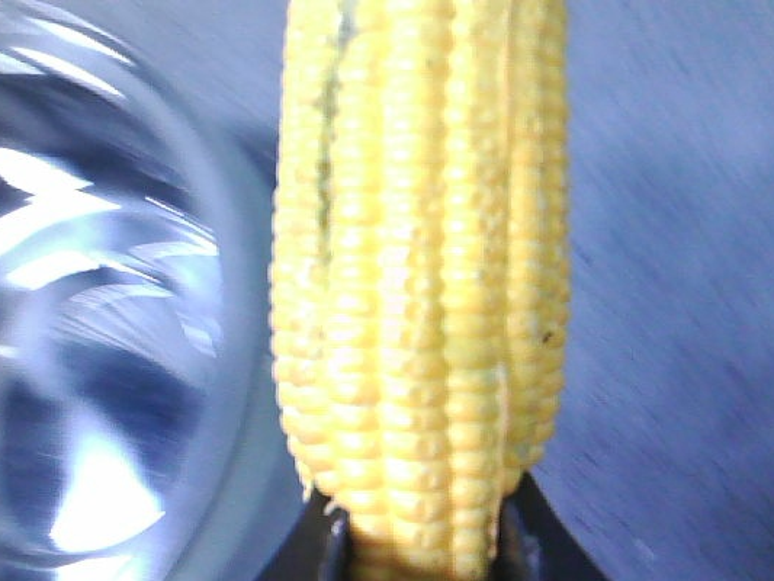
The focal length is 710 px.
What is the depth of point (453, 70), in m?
0.093
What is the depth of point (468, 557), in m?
0.088
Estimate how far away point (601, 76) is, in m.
0.349
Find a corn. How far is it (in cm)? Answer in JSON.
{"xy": [421, 254], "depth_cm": 9.0}
